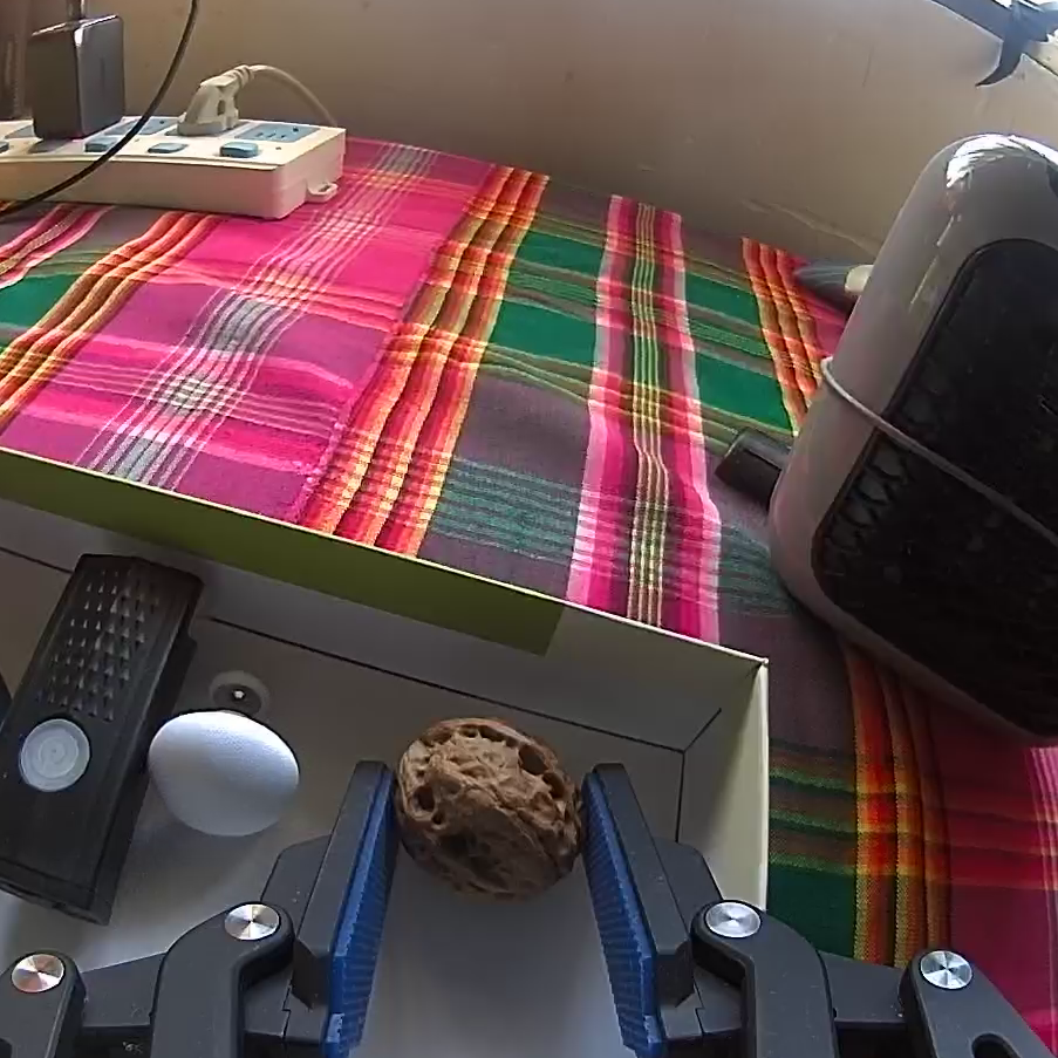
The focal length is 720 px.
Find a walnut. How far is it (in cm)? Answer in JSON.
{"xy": [484, 798], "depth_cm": 10.0}
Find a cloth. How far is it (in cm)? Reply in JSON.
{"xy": [490, 369], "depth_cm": 21.6}
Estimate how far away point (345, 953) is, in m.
0.073
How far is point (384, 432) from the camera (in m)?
0.191
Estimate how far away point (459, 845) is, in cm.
10.3
